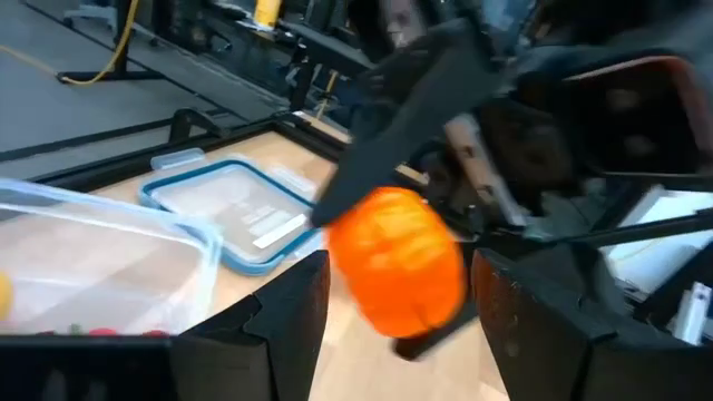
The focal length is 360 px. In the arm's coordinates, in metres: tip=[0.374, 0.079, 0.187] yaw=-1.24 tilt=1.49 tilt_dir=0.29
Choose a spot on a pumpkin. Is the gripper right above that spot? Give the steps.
Pumpkin: at (397, 262)
Going straight down, the gripper lands at: (393, 266)
Error right in the picture ≈ -0.003 m
Error up in the picture ≈ -0.008 m
Picture right, in the arm's axes = (cos(yaw), sin(yaw)) = (cos(-1.24), sin(-1.24)) = (0.325, -0.946)
Picture up, in the arm's axes = (-sin(yaw), cos(yaw)) = (0.946, 0.325)
Move = error right × picture right + error up × picture up = -0.003 × (0.325, -0.946) + (-0.008) × (0.946, 0.325) = (-0.009, 0.000) m
Goal = tip + move = (0.374, 0.079) + (-0.009, 0.000) = (0.365, 0.079) m
Length of the move = √((-0.009)² + 0.000²) = 0.009 m
Lined up (within 0.02 m)? 0.009 < 0.02, so yes
